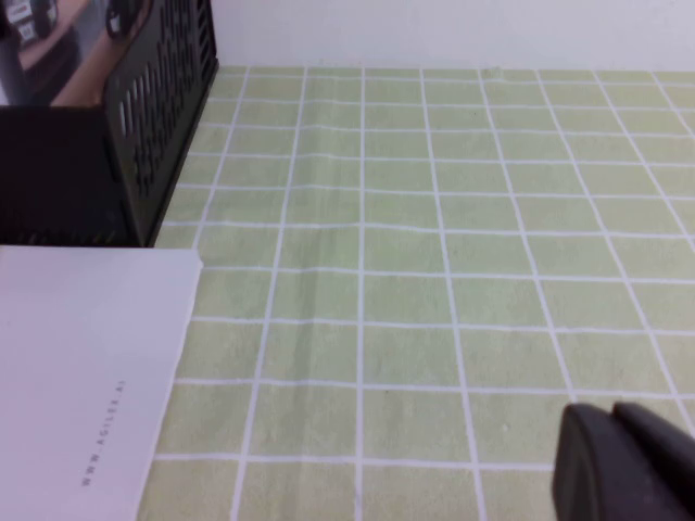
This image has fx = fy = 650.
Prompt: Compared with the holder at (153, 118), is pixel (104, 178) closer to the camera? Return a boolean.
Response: True

